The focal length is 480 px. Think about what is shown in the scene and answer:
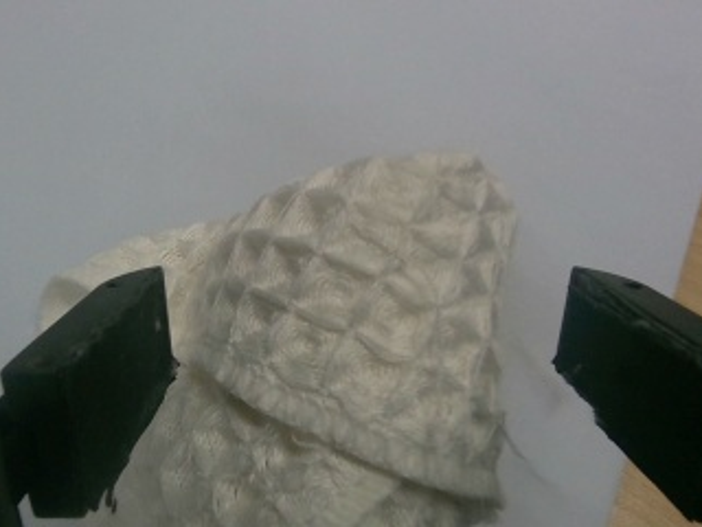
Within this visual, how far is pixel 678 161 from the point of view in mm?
207

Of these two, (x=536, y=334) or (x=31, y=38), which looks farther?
(x=31, y=38)

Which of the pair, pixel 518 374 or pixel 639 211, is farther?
pixel 639 211

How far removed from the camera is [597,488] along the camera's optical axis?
0.146 m

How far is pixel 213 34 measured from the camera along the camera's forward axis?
0.201m

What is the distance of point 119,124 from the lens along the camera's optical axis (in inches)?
6.85

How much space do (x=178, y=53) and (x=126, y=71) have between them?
2.3 centimetres

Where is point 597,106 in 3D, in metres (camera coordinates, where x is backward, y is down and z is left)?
(-0.214, -0.069, -0.108)

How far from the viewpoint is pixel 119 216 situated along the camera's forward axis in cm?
15.7

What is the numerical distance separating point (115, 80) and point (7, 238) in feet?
0.248

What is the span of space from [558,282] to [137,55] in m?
0.186

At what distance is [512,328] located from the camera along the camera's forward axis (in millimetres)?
163

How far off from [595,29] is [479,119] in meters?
0.093

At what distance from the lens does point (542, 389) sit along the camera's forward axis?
157 mm

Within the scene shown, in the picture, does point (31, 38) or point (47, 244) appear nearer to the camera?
point (47, 244)

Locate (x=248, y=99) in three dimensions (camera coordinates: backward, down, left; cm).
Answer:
(-18.8, -6.5, 4.1)

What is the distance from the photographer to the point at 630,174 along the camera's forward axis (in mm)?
200

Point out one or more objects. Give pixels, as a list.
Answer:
- cloth (352, 330)
